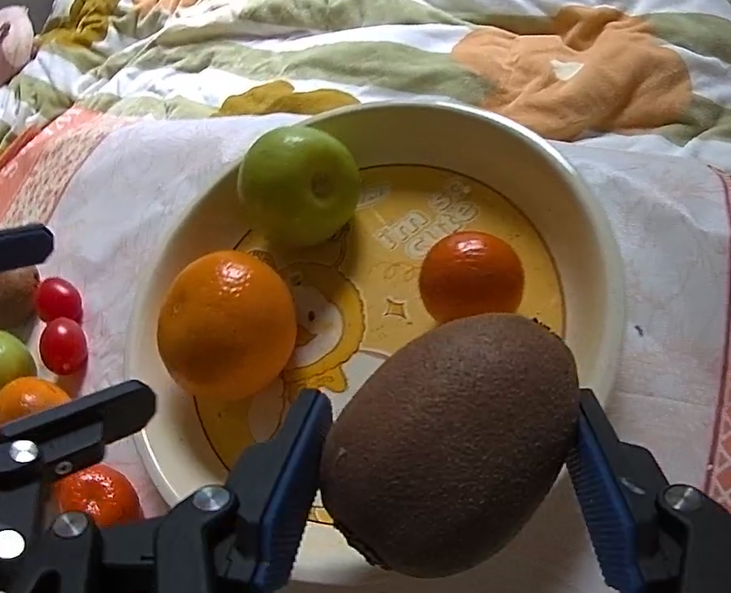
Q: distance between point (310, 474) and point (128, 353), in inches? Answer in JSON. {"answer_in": 5.3}
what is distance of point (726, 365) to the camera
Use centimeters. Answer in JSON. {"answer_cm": 14.8}
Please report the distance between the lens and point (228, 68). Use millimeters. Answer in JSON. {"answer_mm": 731}
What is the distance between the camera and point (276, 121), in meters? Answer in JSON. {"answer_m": 0.316}
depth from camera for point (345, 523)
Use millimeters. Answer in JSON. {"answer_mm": 99}
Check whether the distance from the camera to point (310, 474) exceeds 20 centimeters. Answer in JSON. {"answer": false}
